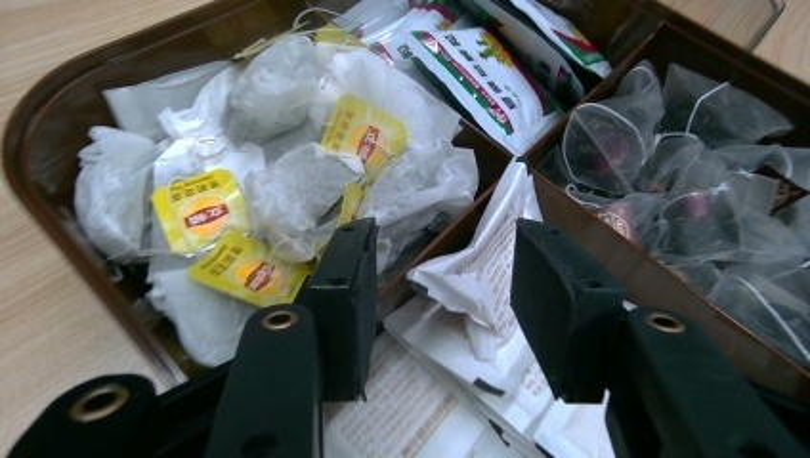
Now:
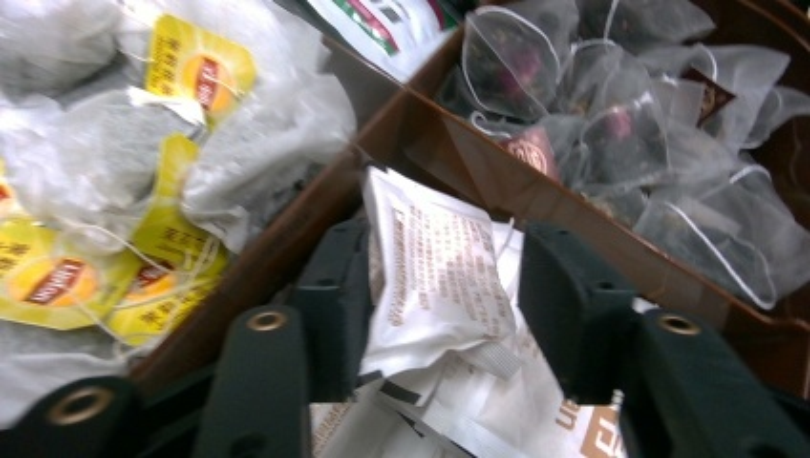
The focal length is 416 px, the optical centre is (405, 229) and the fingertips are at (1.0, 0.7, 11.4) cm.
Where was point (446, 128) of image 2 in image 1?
[545, 194]
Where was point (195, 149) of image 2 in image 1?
[361, 193]
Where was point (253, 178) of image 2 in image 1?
[402, 218]
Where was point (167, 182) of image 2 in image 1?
[346, 215]
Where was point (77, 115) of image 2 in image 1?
[287, 161]
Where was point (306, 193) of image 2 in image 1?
[441, 236]
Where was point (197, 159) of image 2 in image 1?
[365, 200]
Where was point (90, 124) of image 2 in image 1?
[295, 169]
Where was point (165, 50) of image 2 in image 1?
[342, 118]
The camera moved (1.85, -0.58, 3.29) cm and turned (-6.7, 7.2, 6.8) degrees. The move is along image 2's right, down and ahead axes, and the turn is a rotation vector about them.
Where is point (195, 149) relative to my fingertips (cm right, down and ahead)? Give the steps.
Same point in image 1: (361, 193)
Lens distortion: small
Without the rotation = (361, 193) rotated by (6.7, -7.2, -6.8) degrees = (299, 151)
Shift in x = 299 - 195 = 104 px
Pixels from centre = 299 - 405 = -106 px
Depth = (focal length × move right - pixels from centre × move ahead) / shift = (416 × 1.85 - (-106) × 3.29) / 104 = (769.6 - (-348.74)) / 104 = 1118.34 / 104 = 10.8 cm
Right of the camera = (x - centre x) × depth / focal length = (195 - 405) × 10.8 / 416 = -5.5 cm
Down from the camera = (y - centre y) × depth / focal length = (149 - 229) × 10.8 / 416 = -2.1 cm
From the fingertips = (right, down, depth) - fingertips = (-5.5, -2.1, 10.8) - (1.0, 0.7, 11.4) = (-6.5, -2.8, -0.6) cm
Between the fingers? no
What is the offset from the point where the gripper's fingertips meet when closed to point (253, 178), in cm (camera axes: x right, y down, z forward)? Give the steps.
Same point in image 1: (402, 218)
Lens distortion: small
Without the rotation = (402, 218) rotated by (6.7, -7.2, -6.8) degrees = (345, 172)
Shift in x = 345 - 253 = 92 px
Pixels from centre = 345 - 405 = -60 px
Depth = (focal length × move right - pixels from centre × move ahead) / shift = (416 × 1.85 - (-60) × 3.29) / 92 = (769.6 - (-197.4)) / 92 = 967 / 92 = 10.5 cm
Right of the camera = (x - centre x) × depth / focal length = (253 - 405) × 10.5 / 416 = -3.8 cm
Down from the camera = (y - centre y) × depth / focal length = (178 - 229) × 10.5 / 416 = -1.3 cm
From the fingertips = (right, down, depth) - fingertips = (-3.8, -1.3, 10.5) - (1.0, 0.7, 11.4) = (-4.8, -2.0, -0.9) cm
Between the fingers? no
